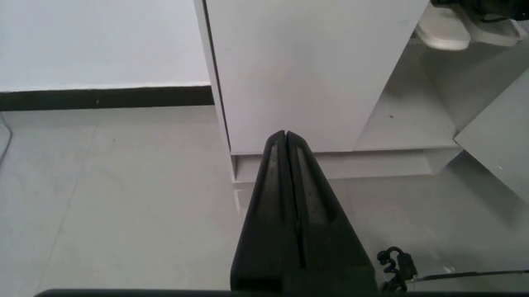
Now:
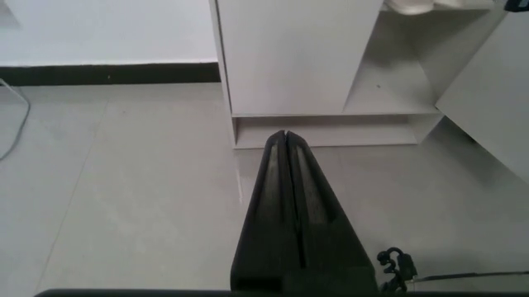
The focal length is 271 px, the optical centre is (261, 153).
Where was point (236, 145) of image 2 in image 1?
[236, 180]
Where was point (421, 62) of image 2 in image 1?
[438, 88]
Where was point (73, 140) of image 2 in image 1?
[58, 174]
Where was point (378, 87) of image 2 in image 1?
[393, 118]
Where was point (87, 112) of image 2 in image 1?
[73, 141]
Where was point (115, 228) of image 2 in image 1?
[100, 278]
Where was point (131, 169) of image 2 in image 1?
[119, 208]
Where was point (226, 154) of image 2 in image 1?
[225, 189]
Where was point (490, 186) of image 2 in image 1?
[515, 225]
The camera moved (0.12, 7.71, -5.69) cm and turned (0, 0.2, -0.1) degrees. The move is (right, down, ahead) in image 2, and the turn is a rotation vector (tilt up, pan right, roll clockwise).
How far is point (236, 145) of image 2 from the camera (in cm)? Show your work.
Match in image 1: (236, 180)
Lens distortion: small
Corrected for the turn = (236, 180) rotated by (0, -0.2, 0.1) degrees = (235, 180)
Disparity in y = 180 - 145 = 35 px
Pixels from centre = 180 - 153 = 27 px
Depth = (focal length · move down - pixels from centre · move ahead) / disparity = (271 · 7.71 - 27 · (-5.69)) / 35 = (2089.41 - (-153.63)) / 35 = 2243.04 / 35 = 64.1 cm
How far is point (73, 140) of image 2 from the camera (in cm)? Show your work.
Match in image 1: (58, 174)
Lens distortion: small
Corrected for the turn = (58, 174) rotated by (0, -0.2, 0.1) degrees = (56, 174)
Disparity in y = 174 - 140 = 34 px
Pixels from centre = 174 - 153 = 21 px
Depth = (focal length · move down - pixels from centre · move ahead) / disparity = (271 · 7.71 - 21 · (-5.69)) / 34 = (2089.41 - (-119.49)) / 34 = 2208.9 / 34 = 65.0 cm
